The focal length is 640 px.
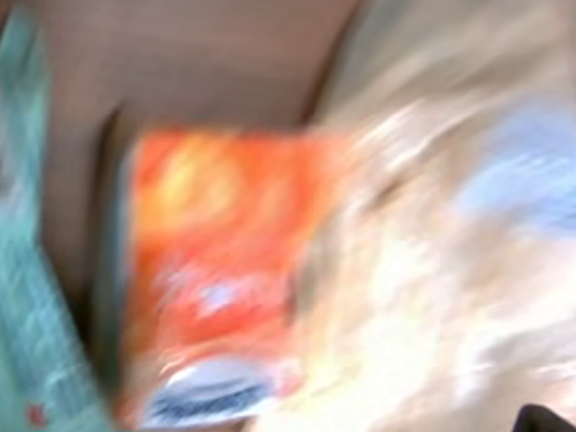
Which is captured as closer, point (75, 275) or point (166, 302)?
point (166, 302)

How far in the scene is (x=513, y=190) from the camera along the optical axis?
166 millimetres

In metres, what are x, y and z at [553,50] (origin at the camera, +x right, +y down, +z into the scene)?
(0.069, -0.044, 0.182)

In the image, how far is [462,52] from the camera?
180mm

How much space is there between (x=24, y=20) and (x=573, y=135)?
0.131 m

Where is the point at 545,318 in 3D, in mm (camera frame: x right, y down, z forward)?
(72, 29, 196)

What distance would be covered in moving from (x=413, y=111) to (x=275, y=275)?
5.5 cm

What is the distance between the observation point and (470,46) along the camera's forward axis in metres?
0.181

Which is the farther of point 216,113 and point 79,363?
point 216,113

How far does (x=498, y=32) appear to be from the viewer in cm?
18.5

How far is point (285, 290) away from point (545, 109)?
76 millimetres

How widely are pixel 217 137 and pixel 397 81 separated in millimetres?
55

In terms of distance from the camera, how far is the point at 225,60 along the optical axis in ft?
0.532

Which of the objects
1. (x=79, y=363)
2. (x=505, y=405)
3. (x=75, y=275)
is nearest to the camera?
(x=79, y=363)

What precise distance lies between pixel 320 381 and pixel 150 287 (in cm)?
7.3

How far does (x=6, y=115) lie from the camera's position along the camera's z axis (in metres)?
0.128

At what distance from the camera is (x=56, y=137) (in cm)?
15.0

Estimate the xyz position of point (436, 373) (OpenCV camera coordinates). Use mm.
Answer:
(44, 48, 202)

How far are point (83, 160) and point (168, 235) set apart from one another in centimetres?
3.4

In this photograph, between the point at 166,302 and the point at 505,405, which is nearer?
the point at 166,302

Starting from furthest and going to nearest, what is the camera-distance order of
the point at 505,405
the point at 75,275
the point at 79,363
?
the point at 505,405, the point at 75,275, the point at 79,363

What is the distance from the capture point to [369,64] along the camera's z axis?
17.7 centimetres

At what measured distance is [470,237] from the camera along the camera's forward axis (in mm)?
177
